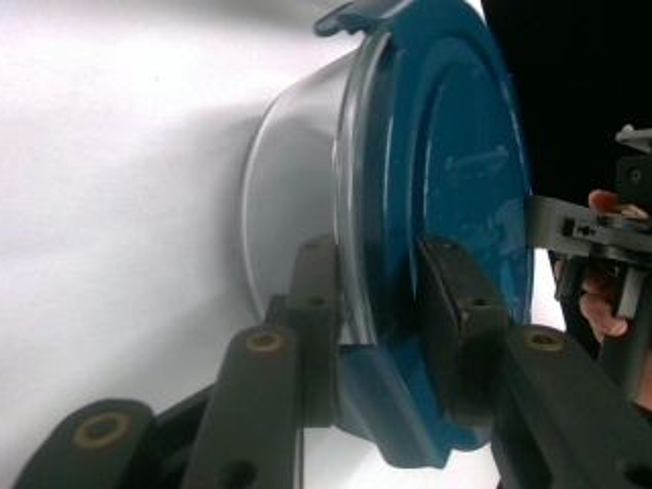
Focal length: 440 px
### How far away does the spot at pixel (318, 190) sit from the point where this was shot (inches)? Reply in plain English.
The z-distance from the camera to the spot at pixel (318, 190) is 6.2 inches.

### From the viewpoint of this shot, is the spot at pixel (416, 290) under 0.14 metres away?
Yes.

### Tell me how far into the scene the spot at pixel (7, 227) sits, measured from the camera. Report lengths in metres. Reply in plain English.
From the viewpoint of this photo, the spot at pixel (7, 227) is 0.106 metres away.

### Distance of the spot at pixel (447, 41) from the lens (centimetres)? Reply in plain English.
Looking through the camera, the spot at pixel (447, 41) is about 15.4 centimetres away.

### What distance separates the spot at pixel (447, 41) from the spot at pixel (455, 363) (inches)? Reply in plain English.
The spot at pixel (455, 363) lies at a distance from the spot at pixel (447, 41) of about 4.8 inches.

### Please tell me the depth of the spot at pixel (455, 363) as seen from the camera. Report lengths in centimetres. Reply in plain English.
The spot at pixel (455, 363) appears at a camera distance of 7.7 centimetres.

